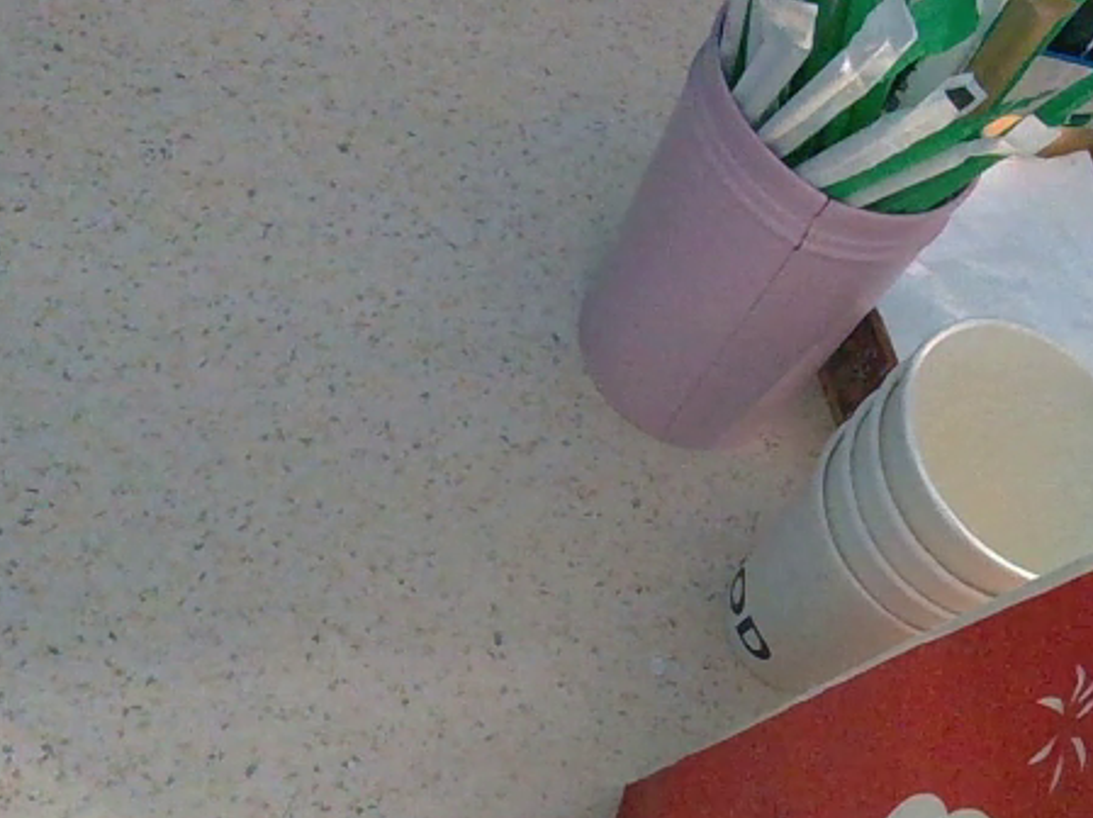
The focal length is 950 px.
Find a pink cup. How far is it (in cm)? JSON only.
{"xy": [736, 278], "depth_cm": 32.6}
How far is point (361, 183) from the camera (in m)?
0.415
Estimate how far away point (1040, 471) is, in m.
0.305
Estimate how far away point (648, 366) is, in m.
0.387
